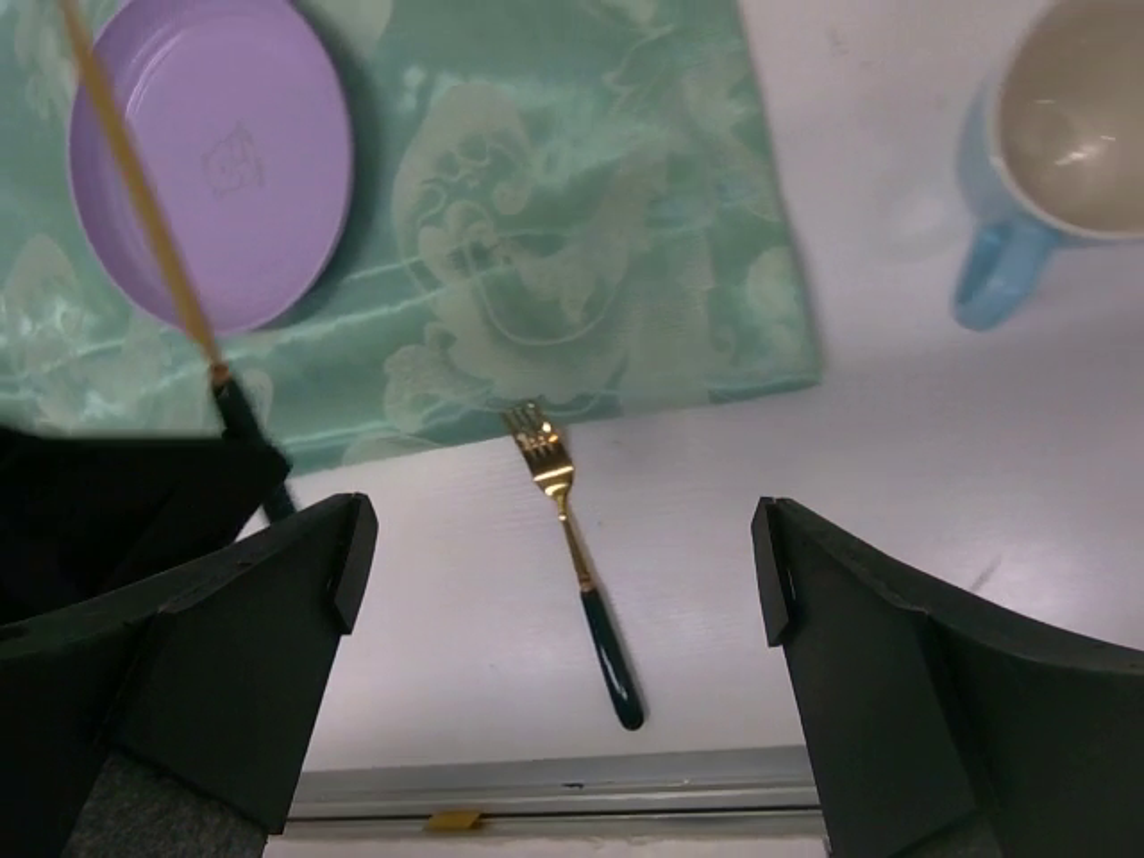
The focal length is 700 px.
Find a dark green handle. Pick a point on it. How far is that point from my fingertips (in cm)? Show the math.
Where the fingertips would meet: at (560, 514), depth ≈ 14.9 cm
Dark green handle: at (621, 687), depth ≈ 38.5 cm
Ahead = object depth - fingertip depth = 38.5 - 14.9 = 23.6 cm
Right of the fingertips ≈ 2.4 cm
Down from the fingertips ≈ 12.6 cm
Straight-line distance = √(ahead² + right² + down²) = √(23.6² + 2.4² + 12.6²) = 26.9 cm
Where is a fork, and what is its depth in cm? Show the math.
Location: (538, 438)
Edges: (524, 403), (644, 719)
Size in the image = √((644 - 524)² + (719 - 403)²) = 338 px
True size ≈ 18.7 cm
Distance = focal length × true size / size in the image = 700 × 18.7 / 338 = 38.7 cm
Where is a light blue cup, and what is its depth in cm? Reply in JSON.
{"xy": [1050, 168], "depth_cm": 29.8}
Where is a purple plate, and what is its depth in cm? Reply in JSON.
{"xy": [227, 93], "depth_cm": 40.7}
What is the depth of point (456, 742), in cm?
43.2
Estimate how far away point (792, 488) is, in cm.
35.0
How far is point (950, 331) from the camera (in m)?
0.32
